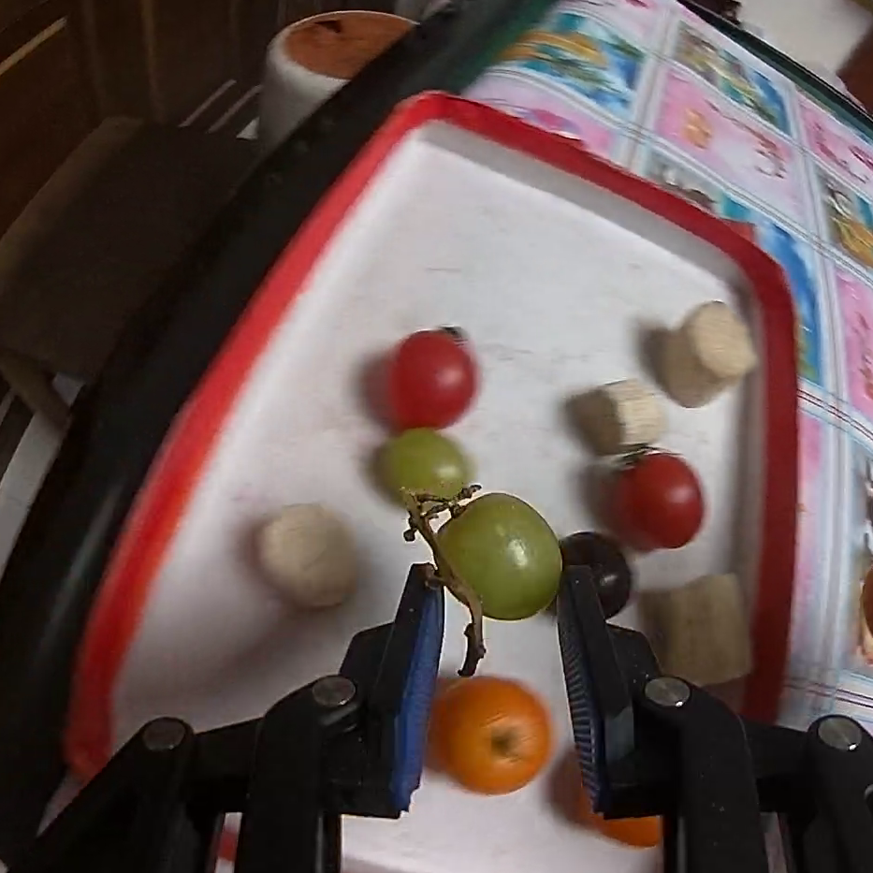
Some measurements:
The green grape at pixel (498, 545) is the goal; which way does the red tomato at pixel (430, 376) move relative to the camera: farther or closer?
Answer: Closer
If the green grape is the reference, is the tray at pixel (472, 220) farther from the camera or closer?
Answer: Farther
Is the green grape skinnier than 10 mm?
Answer: No
